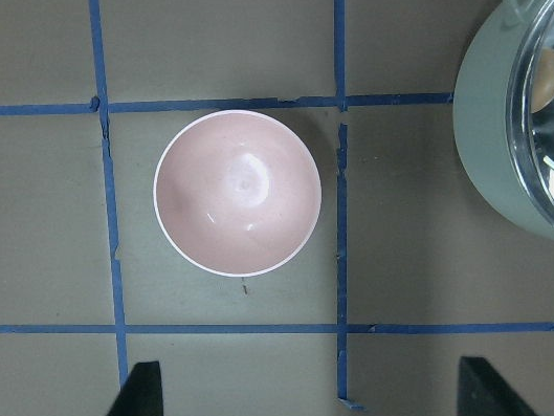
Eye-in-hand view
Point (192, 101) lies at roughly 18.8 inches from the camera.
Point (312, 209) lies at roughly 16.9 inches from the camera.
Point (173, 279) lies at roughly 20.2 inches from the camera.
